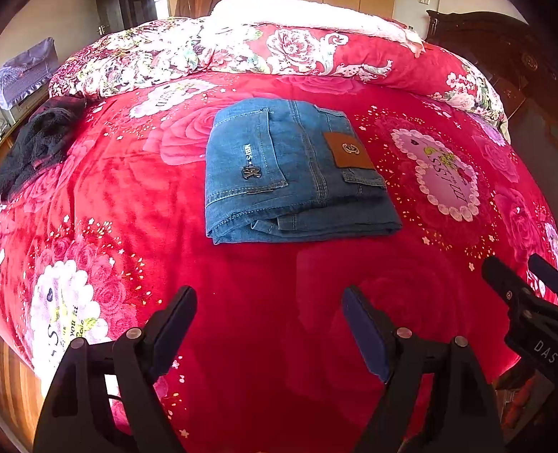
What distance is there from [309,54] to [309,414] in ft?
2.20

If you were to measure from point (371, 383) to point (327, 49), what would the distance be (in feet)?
2.13

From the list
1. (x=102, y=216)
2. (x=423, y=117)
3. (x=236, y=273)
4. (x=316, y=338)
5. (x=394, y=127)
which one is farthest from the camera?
(x=423, y=117)

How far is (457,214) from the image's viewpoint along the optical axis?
0.836ft

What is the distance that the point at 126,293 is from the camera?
17.7cm

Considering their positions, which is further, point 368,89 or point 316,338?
point 368,89

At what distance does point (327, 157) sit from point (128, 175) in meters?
0.28

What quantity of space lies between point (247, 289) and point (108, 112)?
0.62 m

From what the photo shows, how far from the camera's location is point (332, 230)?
0.21 m

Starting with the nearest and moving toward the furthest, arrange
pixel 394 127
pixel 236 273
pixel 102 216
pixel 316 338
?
pixel 316 338 < pixel 236 273 < pixel 102 216 < pixel 394 127

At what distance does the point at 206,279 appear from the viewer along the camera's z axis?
0.19m

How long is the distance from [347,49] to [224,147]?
471mm

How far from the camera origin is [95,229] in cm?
21.8

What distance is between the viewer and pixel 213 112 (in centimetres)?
36.2

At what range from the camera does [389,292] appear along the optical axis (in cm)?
19.3

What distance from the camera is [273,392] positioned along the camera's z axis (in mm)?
142

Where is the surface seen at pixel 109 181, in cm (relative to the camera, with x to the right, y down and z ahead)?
(-26.4, -7.3, 26.5)

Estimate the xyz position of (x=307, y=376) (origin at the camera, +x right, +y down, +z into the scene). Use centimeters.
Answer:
(2.5, 12.4, 15.0)

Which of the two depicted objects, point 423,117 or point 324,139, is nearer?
point 324,139

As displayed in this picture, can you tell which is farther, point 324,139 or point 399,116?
point 399,116

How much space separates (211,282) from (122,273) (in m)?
0.10

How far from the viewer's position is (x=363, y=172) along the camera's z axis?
0.24 metres

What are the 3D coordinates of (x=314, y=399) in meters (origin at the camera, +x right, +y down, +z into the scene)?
(0.031, 0.142, 0.139)
